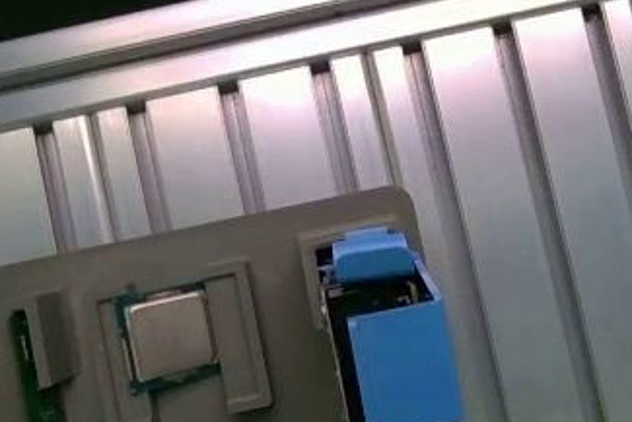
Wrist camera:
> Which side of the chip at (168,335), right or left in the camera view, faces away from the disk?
left
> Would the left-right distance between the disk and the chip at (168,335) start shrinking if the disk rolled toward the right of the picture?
no
